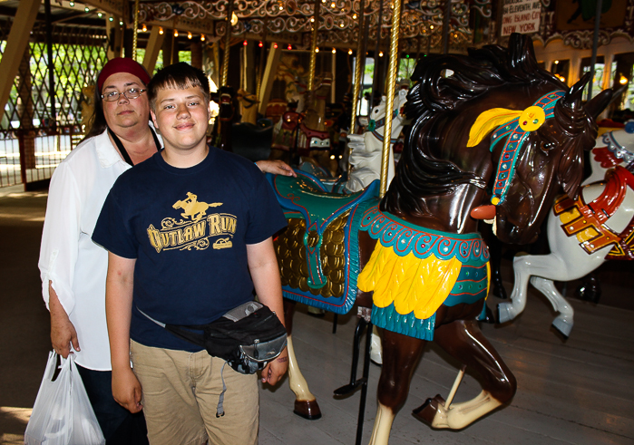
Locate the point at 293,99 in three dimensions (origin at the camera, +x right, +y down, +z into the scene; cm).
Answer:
(-41, -215, 855)

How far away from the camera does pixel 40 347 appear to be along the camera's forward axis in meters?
3.29

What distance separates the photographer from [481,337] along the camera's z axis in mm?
1910

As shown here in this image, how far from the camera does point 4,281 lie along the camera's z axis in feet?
14.9

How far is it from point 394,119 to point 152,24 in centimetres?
514

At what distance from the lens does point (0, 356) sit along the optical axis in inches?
123

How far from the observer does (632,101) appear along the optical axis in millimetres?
6207

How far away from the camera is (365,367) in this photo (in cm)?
216

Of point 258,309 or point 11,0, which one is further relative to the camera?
point 11,0

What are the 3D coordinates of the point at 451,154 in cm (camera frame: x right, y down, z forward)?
(47, -24, 174)

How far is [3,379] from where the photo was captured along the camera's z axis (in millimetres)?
2840

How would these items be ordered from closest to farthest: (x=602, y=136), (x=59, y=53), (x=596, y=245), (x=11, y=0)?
(x=596, y=245) → (x=602, y=136) → (x=11, y=0) → (x=59, y=53)

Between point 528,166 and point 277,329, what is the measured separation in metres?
0.94

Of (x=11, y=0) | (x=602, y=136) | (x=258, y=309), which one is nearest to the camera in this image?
(x=258, y=309)

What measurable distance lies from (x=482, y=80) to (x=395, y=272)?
75 centimetres

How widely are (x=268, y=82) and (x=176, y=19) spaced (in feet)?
16.9

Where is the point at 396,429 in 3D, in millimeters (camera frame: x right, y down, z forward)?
(403, 1043, 2480)

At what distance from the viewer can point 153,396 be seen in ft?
4.82

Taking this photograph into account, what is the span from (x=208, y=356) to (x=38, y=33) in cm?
1751

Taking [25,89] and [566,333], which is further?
[25,89]

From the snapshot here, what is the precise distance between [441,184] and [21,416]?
2.34 m

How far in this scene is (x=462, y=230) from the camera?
1780 mm
